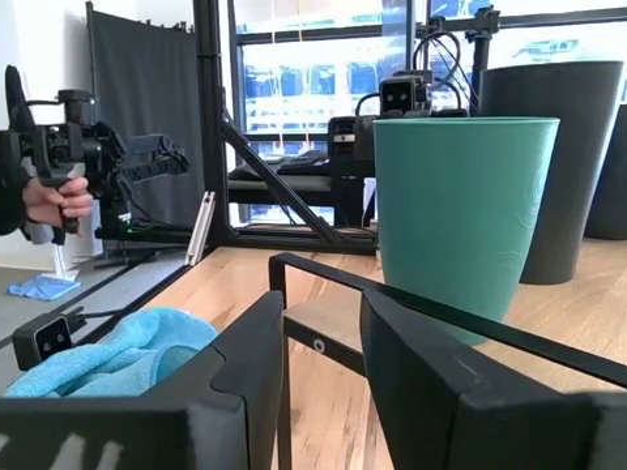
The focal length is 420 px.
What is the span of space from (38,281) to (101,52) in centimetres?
168.1

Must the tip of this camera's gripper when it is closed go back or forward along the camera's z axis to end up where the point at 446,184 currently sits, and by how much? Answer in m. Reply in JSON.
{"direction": "forward", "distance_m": 0.062}

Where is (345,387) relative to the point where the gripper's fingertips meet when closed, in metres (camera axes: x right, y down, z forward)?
(0.026, 0.126, 0.295)

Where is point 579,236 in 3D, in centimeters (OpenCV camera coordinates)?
(16.4, 0.1, 27.2)

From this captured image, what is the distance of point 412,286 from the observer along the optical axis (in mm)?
192

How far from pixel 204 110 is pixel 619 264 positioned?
0.646 m

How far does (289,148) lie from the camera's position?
379.9 cm

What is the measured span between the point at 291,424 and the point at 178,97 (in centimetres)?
353.4

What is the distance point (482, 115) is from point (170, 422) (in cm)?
28.1

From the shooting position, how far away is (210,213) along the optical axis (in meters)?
0.799

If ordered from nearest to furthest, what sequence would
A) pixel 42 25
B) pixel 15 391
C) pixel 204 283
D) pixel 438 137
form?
1. pixel 438 137
2. pixel 15 391
3. pixel 204 283
4. pixel 42 25

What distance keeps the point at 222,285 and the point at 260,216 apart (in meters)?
0.399

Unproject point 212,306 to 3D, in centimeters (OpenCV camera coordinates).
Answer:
(-13.8, 9.7, 57.0)

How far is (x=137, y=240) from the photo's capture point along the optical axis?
88.0 cm

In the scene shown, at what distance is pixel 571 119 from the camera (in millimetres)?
239

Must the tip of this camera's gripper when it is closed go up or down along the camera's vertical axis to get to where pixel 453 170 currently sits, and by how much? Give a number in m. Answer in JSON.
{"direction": "up", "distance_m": 0.044}

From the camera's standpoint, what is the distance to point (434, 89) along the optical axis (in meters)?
0.640

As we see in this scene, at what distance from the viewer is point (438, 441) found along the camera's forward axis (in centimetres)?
6.6

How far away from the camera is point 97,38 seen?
9.464ft

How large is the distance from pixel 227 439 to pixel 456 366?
3.9 centimetres

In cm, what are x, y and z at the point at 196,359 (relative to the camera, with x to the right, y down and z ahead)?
(-1.9, 2.0, 6.7)

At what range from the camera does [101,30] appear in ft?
9.554

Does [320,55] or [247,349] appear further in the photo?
[320,55]

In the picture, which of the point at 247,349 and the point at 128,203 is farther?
the point at 128,203

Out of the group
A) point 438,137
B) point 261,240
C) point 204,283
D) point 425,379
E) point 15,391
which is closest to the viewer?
point 425,379

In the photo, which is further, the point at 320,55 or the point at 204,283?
the point at 320,55

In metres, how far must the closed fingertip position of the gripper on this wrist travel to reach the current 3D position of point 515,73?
0.204
